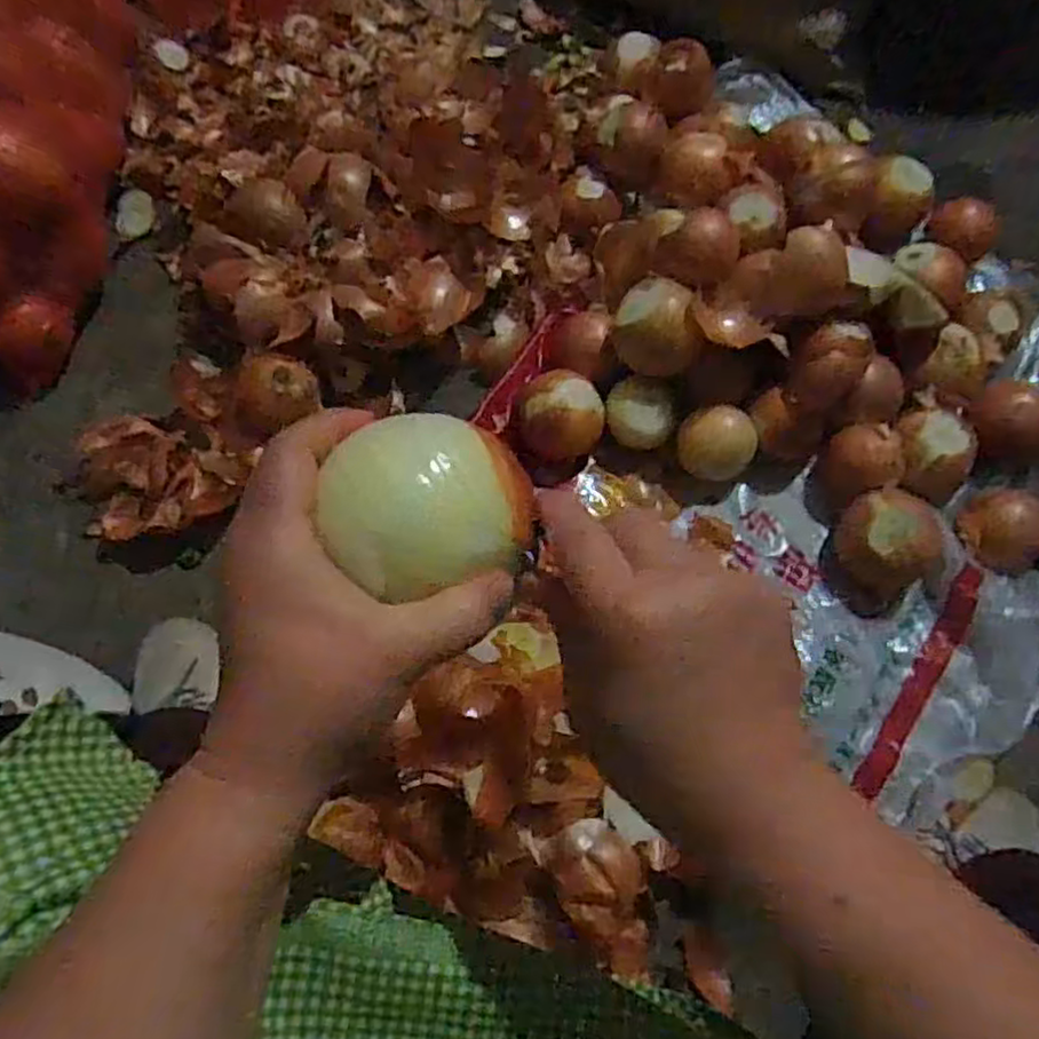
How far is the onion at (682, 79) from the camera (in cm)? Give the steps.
Endpoints: (679, 37), (679, 120)
Real size ≈ 10.6 cm
Size in the image = 120 − 37 = 83 px
Focal length ≈ 780 px
Depth = focal length × real size ÷ size in the image = 780 × 10.6 ÷ 83 = 99.6 cm
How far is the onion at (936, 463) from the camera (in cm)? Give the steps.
Endpoints: (936, 407), (936, 506)
Real size ≈ 11.3 cm
Size in the image = 506 − 407 = 99 px
Depth = focal length × real size ÷ size in the image = 780 × 11.3 ÷ 99 = 89.0 cm
